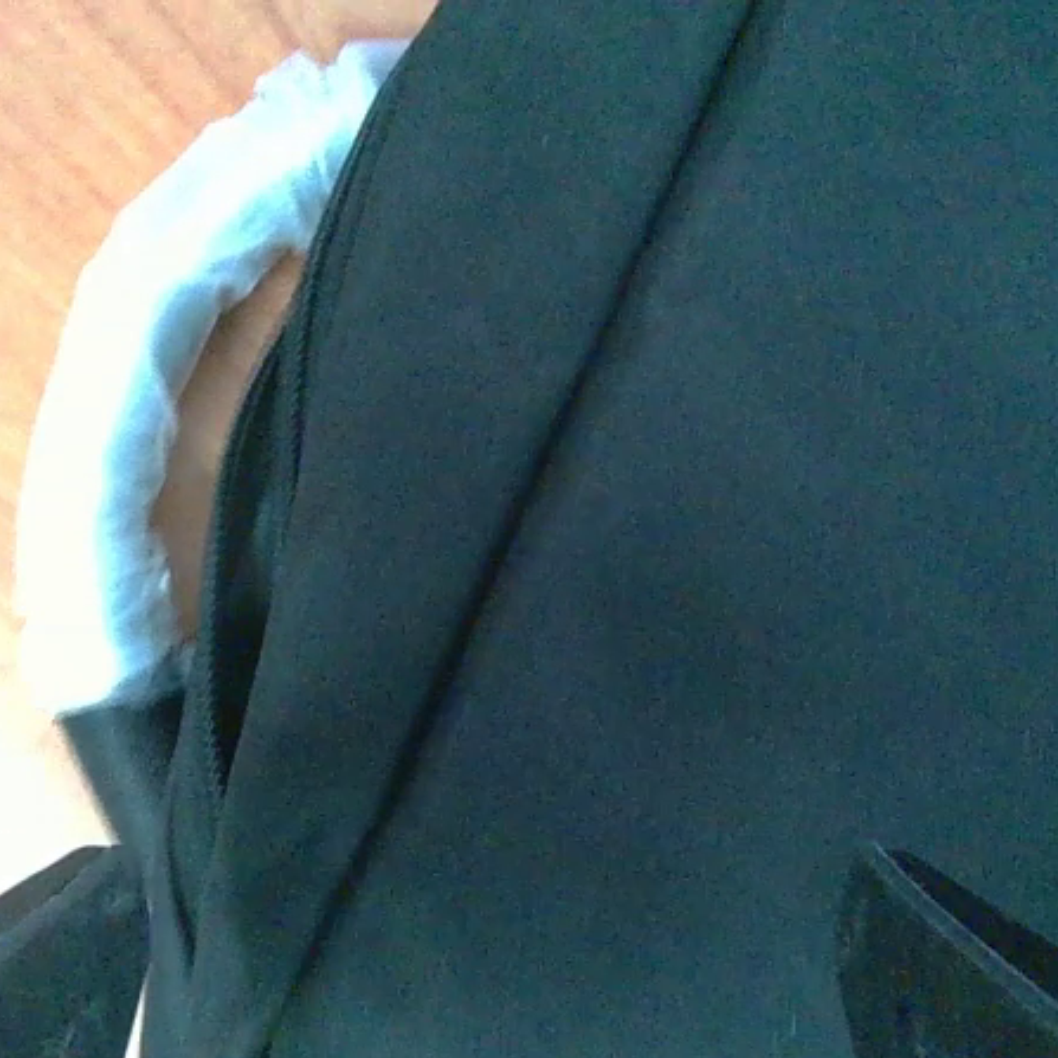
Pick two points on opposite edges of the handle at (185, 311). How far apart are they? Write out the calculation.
Physical size ≈ 10.1 cm
Endpoints: (35, 702), (282, 61)
Size in pixels = √((282 − 35)² + (702 − 61)²) = 687 px
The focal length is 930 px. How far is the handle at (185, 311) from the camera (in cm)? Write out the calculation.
Depth = focal length × physical size / size in pixels = 930 × 10.1 / 687 = 13.7 cm
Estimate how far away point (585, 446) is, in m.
0.132
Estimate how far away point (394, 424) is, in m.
0.120
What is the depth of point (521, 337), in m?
0.125
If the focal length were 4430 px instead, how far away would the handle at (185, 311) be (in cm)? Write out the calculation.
Depth = focal length × physical size / size in pixels = 4430 × 10.1 / 687 = 65.1 cm
